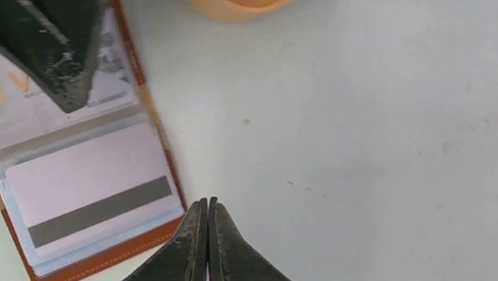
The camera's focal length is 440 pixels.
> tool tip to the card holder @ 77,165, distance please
about 131 millimeters
